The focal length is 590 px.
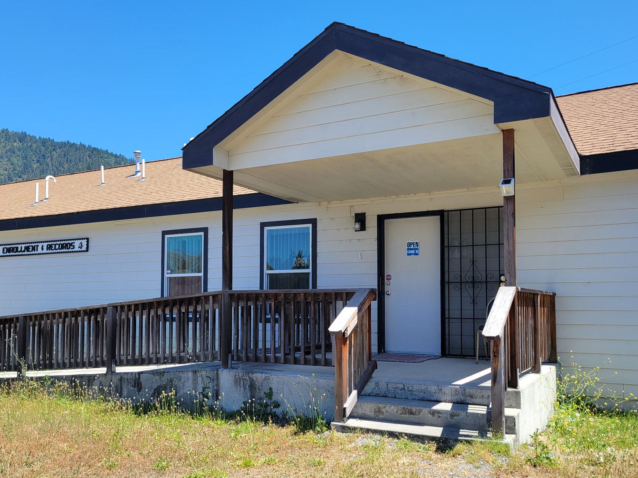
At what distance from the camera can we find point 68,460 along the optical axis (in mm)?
5021

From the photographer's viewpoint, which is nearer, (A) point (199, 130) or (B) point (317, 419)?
(B) point (317, 419)

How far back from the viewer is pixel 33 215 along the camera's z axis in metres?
12.2

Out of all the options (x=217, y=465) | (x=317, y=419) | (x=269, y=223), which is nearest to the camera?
(x=217, y=465)

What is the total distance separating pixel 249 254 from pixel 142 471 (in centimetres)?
553

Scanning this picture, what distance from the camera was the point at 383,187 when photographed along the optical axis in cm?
812

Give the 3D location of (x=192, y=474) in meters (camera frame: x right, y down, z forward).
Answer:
(-1.00, 1.86, 4.61)

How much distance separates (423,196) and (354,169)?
6.07 ft

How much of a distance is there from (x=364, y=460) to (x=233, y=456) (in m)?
1.16

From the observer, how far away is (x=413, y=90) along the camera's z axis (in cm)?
598

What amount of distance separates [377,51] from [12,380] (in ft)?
22.9

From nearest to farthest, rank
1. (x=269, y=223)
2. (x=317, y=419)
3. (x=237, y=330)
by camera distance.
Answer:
(x=317, y=419), (x=237, y=330), (x=269, y=223)

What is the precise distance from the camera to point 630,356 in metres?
7.09

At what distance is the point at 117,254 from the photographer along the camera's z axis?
37.3 feet

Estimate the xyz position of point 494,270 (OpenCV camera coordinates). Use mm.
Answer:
(2387, 423, 8094)

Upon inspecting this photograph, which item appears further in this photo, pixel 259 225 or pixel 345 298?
pixel 259 225

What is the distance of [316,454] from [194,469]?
1.04 meters

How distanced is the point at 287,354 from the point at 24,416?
10.4 feet

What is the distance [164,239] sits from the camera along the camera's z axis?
10870 millimetres

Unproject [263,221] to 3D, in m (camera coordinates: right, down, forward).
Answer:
(-0.94, -0.30, 9.93)

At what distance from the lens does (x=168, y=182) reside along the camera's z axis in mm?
12065

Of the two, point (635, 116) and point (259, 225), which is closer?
point (635, 116)

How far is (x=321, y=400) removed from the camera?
638 cm
